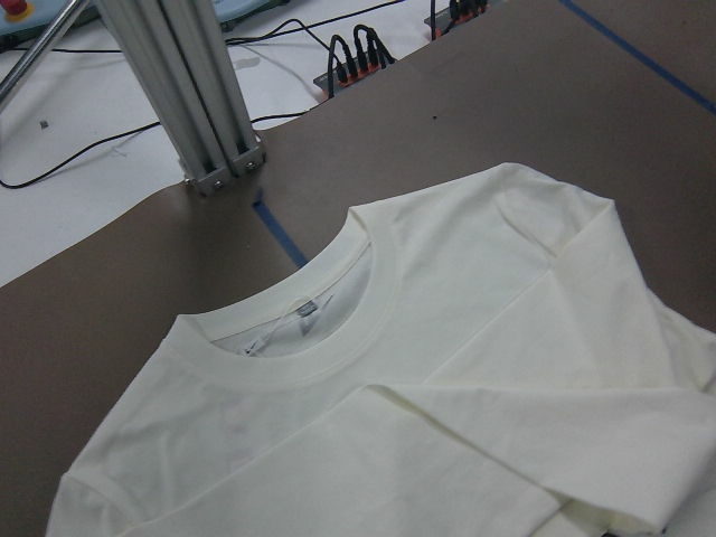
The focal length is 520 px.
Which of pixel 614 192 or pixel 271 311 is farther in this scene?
pixel 614 192

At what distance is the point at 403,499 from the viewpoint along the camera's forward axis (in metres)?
0.337

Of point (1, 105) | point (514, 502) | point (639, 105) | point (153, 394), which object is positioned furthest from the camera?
point (1, 105)

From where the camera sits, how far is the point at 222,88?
37.6 cm

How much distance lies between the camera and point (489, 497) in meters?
0.335

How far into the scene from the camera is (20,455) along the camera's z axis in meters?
0.360

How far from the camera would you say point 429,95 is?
496 mm

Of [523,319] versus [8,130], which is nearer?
[523,319]

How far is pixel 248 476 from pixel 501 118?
14.59 inches

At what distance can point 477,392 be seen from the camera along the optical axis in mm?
366

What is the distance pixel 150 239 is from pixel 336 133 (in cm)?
18.8

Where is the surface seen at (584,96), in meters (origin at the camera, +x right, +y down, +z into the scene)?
(0.213, -0.165, 0.489)

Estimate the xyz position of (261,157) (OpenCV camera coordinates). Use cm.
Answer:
(-8.5, -10.0, 45.3)

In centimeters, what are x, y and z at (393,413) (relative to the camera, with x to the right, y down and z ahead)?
(2.4, 9.8, 36.1)

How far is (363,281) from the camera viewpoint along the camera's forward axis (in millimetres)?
409

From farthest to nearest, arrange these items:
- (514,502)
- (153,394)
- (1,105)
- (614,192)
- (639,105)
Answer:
1. (1,105)
2. (639,105)
3. (614,192)
4. (153,394)
5. (514,502)

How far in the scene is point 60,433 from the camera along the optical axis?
366mm

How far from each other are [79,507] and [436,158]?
0.380 m

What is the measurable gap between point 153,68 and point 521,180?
0.294 m

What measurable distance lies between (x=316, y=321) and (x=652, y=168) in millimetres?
319

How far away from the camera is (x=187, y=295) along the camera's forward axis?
1.347 feet

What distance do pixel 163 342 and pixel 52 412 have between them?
90 mm

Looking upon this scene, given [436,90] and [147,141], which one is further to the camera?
[147,141]
